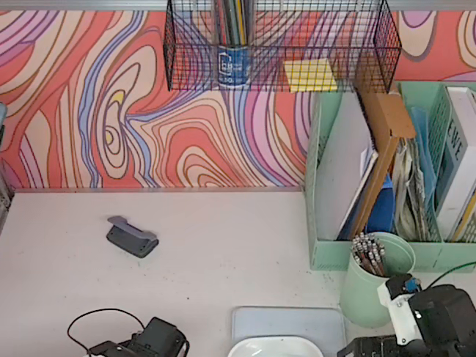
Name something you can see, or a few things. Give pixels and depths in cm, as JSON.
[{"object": "green file organizer", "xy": [422, 160], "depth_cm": 94.5}, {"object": "blue pencil tube", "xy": [234, 9], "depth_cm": 77.0}, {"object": "yellow sticky notes", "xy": [316, 73], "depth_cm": 92.7}]
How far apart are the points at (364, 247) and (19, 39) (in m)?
0.721
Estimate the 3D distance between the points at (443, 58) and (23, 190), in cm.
95.1
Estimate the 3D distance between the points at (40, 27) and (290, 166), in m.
0.584
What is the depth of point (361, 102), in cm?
98.3
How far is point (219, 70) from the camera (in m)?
0.848
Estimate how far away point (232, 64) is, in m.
0.828
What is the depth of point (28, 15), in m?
0.951
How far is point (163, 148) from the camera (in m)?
1.182
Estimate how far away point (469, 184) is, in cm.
98.3
